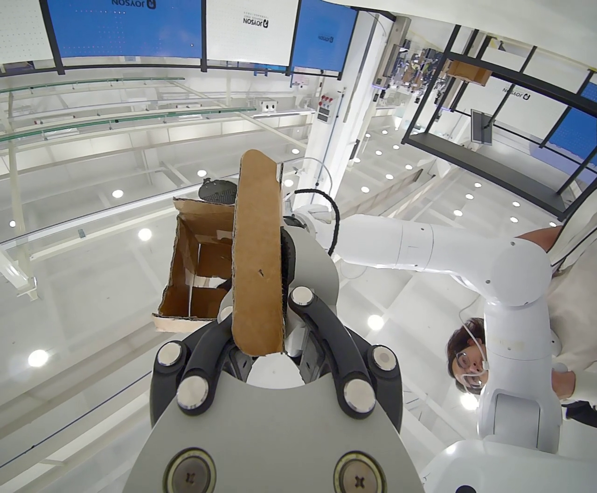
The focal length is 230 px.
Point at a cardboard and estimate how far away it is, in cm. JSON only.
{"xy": [258, 319], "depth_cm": 8.1}
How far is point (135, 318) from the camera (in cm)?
303.2
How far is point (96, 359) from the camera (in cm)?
277.3
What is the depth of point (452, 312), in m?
3.762
